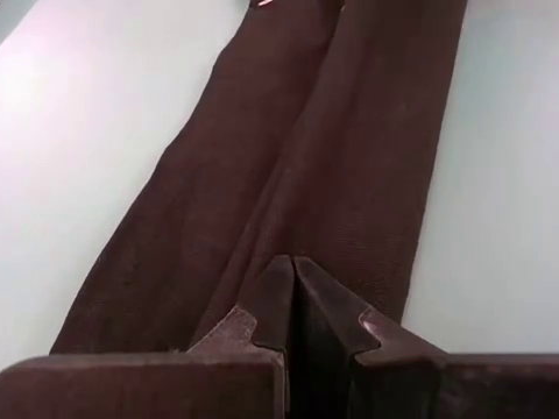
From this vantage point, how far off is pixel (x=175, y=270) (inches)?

Roughly 4.9 in from the viewpoint.

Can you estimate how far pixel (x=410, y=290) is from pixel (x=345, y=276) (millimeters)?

Somewhere around 21 mm.

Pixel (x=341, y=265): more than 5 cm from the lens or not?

Yes.

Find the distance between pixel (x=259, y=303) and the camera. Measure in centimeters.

Maybe 7.6 cm.

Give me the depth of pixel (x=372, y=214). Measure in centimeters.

12.6 cm from the camera.

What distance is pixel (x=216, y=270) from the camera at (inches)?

About 4.9 in.

